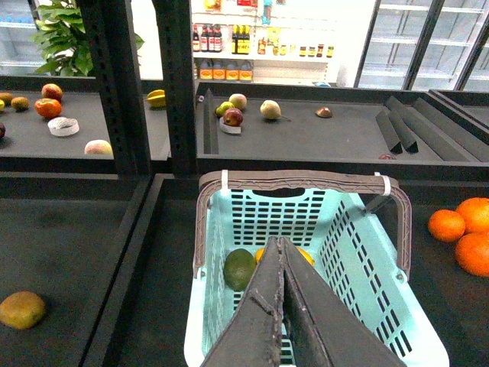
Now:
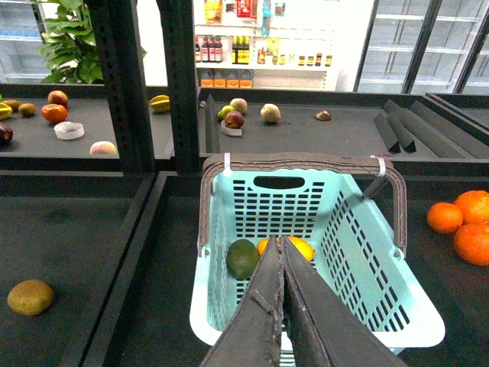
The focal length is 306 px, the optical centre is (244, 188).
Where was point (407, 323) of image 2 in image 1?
[409, 350]
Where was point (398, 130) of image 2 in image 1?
[400, 129]
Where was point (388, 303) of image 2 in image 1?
[389, 327]
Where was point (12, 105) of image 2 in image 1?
[5, 99]
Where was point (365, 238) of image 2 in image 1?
[366, 254]
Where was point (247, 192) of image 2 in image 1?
[246, 200]
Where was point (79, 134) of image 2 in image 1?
[73, 131]
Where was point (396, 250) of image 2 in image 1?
[398, 272]
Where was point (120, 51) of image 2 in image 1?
[114, 50]
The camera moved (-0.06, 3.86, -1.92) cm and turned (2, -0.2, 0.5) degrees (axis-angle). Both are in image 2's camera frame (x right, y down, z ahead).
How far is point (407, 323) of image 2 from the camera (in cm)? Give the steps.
In image 1: (409, 350)
Lens distortion: small
Without the rotation = (409, 350) rotated by (-2, 0.2, -0.5) degrees = (415, 363)
Parallax in y = 363 − 323 = 40 px
Pixels from centre = 363 − 188 = 175 px
Depth = (focal length × move down − pixels from centre × move ahead) / parallax = (306 × 3.86 − 175 × (-1.92)) / 40 = (1181.16 − (-336)) / 40 = 1517.16 / 40 = 37.9 cm
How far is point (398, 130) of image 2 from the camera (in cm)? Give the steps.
In image 1: (400, 129)
Lens distortion: small
Without the rotation = (400, 129) rotated by (-2, 0.2, -0.5) degrees = (400, 139)
Parallax in y = 139 − 130 = 9 px, too small to triangulate
Estimated depth ≈ 121.5 cm
